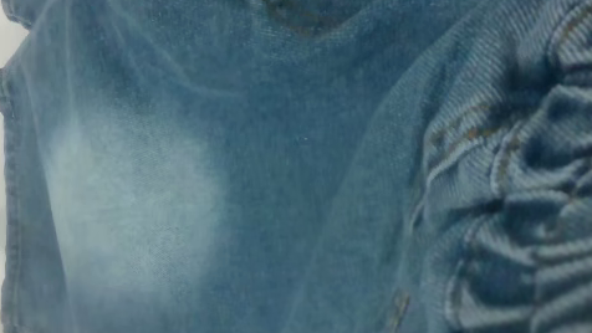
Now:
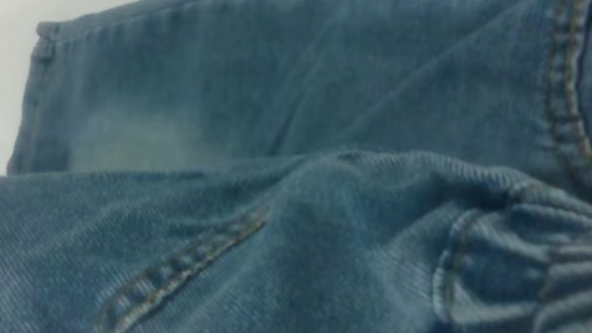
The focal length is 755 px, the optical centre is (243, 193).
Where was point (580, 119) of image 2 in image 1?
out of view
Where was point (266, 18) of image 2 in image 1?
out of view
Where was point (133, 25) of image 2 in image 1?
out of view
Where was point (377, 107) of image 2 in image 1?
out of view
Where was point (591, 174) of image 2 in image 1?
out of view
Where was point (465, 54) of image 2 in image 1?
out of view
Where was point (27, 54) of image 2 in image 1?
out of view
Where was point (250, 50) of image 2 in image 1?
out of view
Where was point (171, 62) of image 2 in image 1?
out of view
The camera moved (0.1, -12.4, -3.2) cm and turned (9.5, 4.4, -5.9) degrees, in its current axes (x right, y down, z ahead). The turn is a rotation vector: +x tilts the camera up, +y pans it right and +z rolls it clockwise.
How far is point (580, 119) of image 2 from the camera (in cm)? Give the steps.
In image 1: out of view, so can't triangulate
Estimated depth ≈ 24.1 cm
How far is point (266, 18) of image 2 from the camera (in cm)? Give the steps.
In image 1: out of view, so can't triangulate
Estimated depth ≈ 35.7 cm
